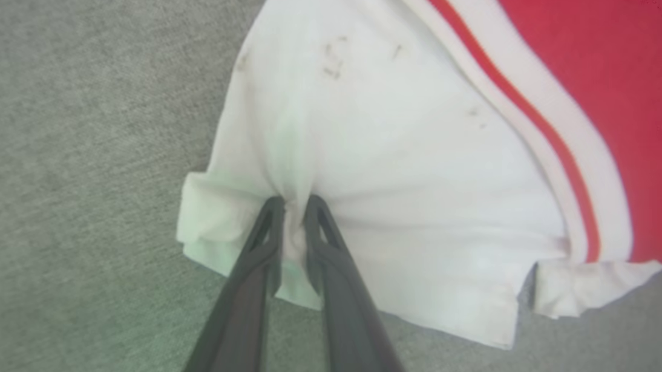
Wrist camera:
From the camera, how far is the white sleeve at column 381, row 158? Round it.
4 inches

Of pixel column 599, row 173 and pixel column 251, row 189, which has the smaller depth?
pixel column 251, row 189

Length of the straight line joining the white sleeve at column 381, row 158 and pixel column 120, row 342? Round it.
4 inches

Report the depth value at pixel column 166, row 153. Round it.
3 inches

